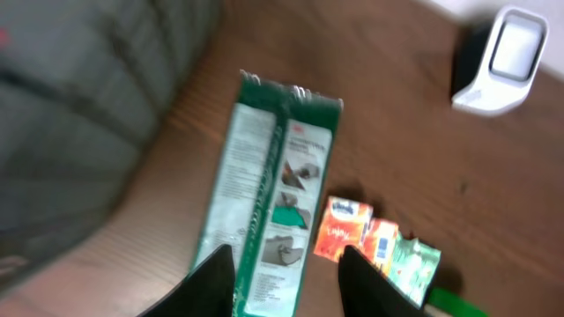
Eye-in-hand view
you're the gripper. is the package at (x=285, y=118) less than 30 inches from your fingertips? yes
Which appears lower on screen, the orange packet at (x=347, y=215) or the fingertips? the fingertips
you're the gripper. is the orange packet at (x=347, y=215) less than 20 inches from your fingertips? yes
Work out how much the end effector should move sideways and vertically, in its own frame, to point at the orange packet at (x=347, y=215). 3.1 inches to the right / 5.8 inches down
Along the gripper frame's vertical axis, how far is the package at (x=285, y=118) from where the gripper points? 1.8 inches down
